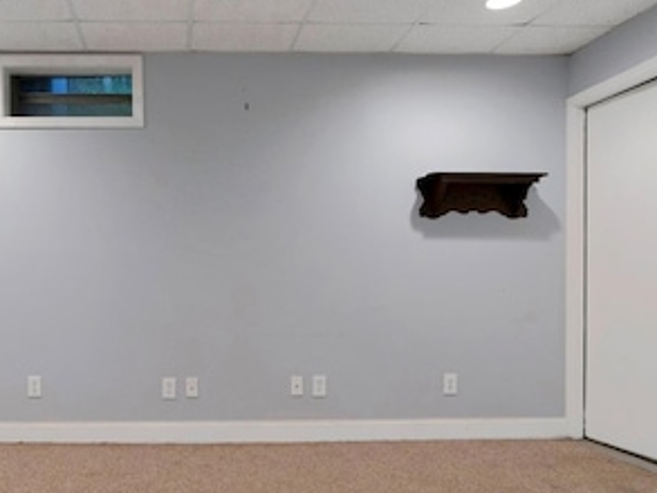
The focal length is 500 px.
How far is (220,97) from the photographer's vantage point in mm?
3187

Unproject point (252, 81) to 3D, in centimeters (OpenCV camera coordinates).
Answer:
(-55, -104, 326)

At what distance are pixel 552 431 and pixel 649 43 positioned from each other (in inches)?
89.0

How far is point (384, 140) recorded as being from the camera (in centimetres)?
350

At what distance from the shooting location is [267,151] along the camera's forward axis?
3.26 m

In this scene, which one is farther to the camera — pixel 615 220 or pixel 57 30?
pixel 615 220

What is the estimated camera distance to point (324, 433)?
10.4ft

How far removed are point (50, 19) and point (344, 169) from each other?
1.95 metres

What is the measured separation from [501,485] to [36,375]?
258cm

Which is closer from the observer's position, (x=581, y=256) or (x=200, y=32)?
(x=200, y=32)

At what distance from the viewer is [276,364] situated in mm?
3154

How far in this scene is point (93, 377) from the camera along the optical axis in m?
2.78

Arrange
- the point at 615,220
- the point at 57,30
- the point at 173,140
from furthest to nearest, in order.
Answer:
the point at 615,220
the point at 173,140
the point at 57,30

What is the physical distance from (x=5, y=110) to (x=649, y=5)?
143 inches

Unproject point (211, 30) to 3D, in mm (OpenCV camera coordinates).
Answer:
(-719, -1241, 2896)

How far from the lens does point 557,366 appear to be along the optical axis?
12.2 feet

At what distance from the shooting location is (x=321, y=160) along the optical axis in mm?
3363

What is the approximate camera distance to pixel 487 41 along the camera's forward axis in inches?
139

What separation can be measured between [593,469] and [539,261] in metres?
1.26

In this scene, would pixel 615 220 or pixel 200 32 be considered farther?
pixel 615 220

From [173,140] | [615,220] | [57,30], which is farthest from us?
[615,220]

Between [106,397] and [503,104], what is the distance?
10.3 feet

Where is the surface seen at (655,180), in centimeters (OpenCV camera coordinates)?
(163, -33, 344)
